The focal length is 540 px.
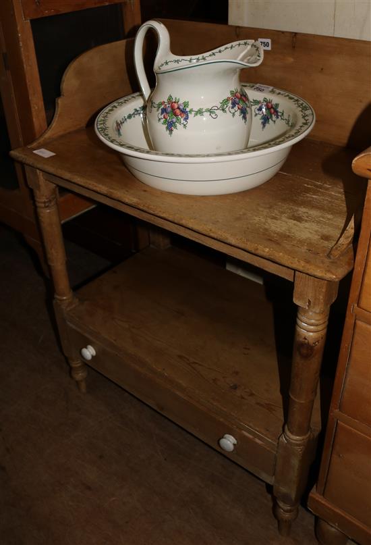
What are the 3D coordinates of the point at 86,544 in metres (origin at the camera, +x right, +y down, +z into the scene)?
(-0.20, 0.56, 1.11)

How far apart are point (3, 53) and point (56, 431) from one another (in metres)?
0.90

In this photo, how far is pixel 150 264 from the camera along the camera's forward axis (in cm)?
145

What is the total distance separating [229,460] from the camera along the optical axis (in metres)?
1.27

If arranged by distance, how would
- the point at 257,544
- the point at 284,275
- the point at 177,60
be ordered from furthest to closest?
the point at 257,544, the point at 177,60, the point at 284,275

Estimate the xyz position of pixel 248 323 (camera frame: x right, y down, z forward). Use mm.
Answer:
(145, 116, 1233)

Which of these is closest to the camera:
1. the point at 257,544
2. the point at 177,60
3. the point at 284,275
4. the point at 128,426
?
the point at 284,275

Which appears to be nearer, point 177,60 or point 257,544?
point 177,60

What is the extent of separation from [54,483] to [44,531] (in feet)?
0.38

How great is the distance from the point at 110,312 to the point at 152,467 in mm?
377

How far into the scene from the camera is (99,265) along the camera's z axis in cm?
198

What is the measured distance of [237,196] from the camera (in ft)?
2.89

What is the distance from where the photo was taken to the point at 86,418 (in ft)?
4.56

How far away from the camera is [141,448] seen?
1.31 meters

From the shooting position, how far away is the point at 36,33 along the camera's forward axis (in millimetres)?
1170

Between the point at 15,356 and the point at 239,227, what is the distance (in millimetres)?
1028

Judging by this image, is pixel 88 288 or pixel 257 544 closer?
pixel 257 544

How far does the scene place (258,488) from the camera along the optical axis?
1.21 m

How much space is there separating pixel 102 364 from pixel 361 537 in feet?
2.15

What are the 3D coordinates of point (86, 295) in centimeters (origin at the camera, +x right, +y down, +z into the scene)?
(-25, 6, 134)

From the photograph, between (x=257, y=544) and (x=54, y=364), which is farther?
(x=54, y=364)

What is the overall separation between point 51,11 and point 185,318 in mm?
730

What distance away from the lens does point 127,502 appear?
3.89ft
